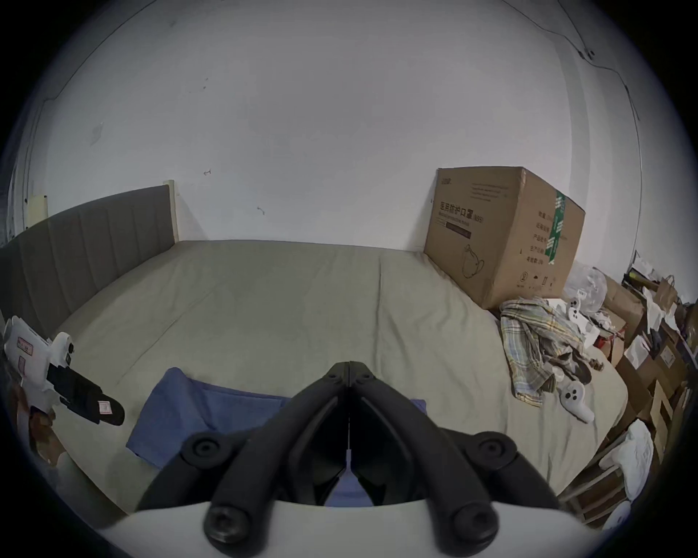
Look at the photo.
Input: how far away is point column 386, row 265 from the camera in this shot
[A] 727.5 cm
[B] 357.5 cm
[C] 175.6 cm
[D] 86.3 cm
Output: D
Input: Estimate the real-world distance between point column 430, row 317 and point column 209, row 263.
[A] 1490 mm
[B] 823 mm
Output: B
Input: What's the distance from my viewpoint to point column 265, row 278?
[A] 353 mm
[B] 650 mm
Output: B
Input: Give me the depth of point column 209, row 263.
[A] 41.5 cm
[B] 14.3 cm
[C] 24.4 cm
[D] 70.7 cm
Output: D
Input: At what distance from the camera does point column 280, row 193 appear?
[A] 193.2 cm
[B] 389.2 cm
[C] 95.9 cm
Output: C
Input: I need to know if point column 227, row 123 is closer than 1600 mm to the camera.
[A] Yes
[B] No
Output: A
